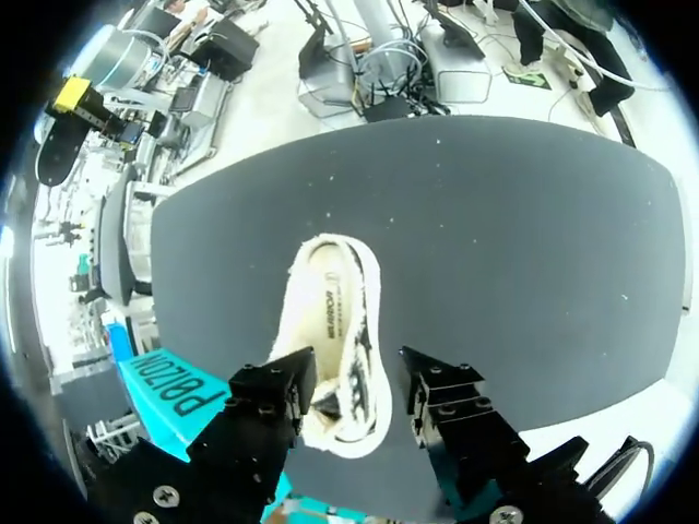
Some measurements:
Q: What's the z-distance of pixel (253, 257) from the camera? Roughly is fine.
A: approx. 0.29 meters
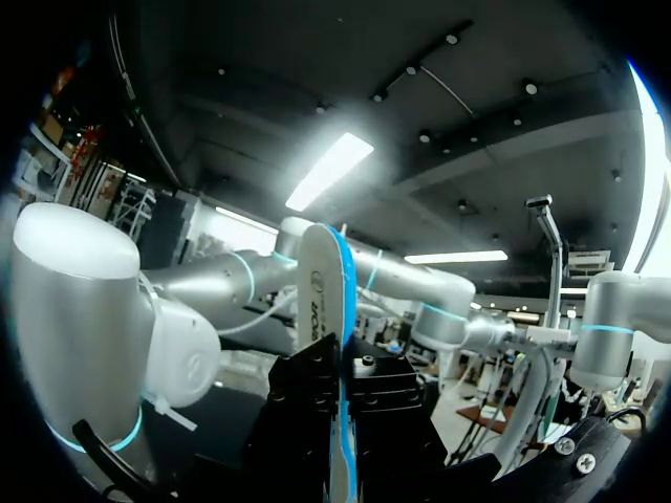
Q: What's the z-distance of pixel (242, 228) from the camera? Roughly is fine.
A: approx. 4.67 meters
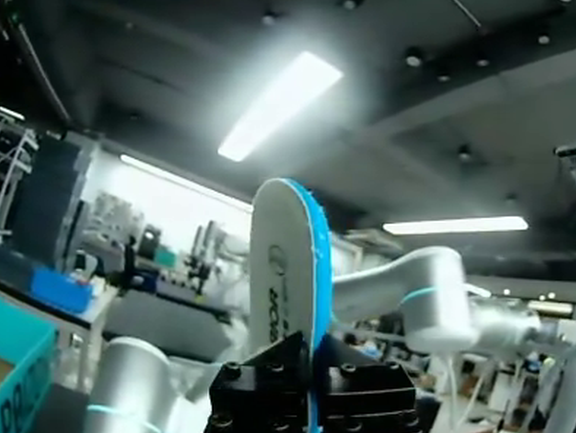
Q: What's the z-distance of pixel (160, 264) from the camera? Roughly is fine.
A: approx. 4.34 meters
